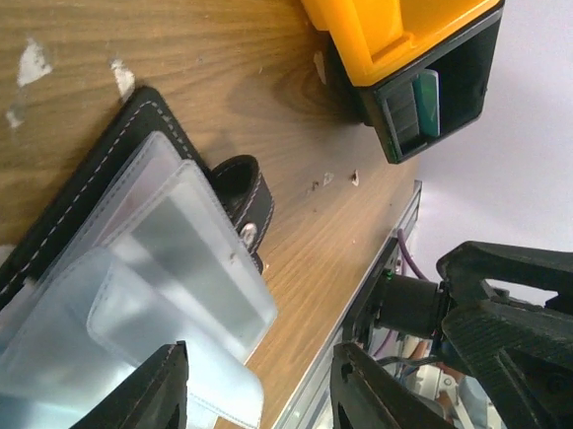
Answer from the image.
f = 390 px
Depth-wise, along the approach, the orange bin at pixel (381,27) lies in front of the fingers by 10.2cm.
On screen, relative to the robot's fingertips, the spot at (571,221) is higher.
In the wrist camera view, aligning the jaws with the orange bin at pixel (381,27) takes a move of 4.9cm to the right and 7.8cm up.
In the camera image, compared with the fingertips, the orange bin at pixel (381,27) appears higher.
